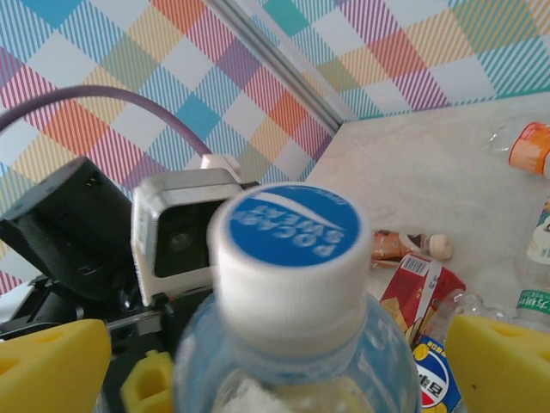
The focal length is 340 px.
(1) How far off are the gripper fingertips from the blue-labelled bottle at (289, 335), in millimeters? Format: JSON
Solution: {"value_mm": 33}
